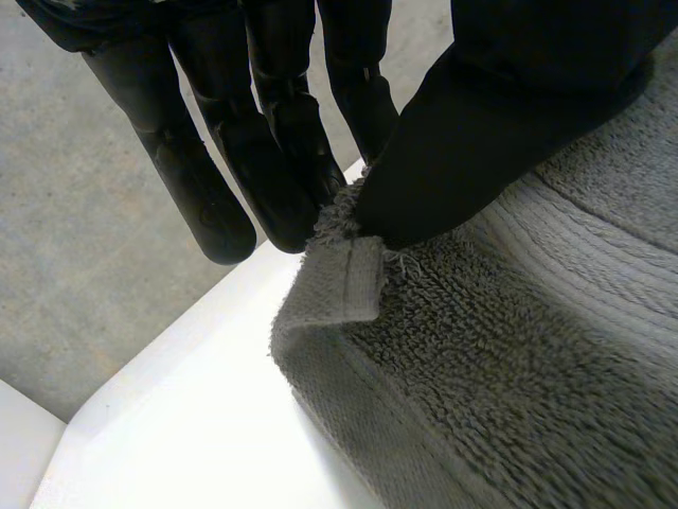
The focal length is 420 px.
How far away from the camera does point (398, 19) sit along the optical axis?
24.09 inches

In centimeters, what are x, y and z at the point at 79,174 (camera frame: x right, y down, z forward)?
(-31.8, -10.2, 50.5)

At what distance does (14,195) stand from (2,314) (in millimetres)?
146

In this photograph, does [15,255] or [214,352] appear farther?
[15,255]

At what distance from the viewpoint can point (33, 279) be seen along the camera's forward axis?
50.8 cm

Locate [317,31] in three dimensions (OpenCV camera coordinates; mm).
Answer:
(-32, -316, 575)

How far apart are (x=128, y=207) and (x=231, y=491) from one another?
16.60 inches

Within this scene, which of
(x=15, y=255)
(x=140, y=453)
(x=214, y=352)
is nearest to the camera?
(x=140, y=453)

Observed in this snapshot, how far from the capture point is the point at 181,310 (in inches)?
22.64

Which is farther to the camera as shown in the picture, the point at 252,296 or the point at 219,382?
the point at 252,296

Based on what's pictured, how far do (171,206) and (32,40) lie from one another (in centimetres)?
23.1

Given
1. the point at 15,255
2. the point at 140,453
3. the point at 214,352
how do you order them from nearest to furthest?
the point at 140,453, the point at 214,352, the point at 15,255

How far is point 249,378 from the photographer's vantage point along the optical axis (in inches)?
12.04

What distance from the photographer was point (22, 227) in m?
0.49

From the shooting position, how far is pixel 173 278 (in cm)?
56.6

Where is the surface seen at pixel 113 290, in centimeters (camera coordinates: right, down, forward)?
(-29.6, 4.2, 54.2)

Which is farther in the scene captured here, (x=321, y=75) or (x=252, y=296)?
(x=321, y=75)

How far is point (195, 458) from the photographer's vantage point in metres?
0.27

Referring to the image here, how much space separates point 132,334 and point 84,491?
24.8 cm

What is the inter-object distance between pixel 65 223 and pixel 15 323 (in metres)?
0.14

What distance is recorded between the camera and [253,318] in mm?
395

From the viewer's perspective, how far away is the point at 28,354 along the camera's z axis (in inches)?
20.46

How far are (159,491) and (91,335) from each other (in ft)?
1.16
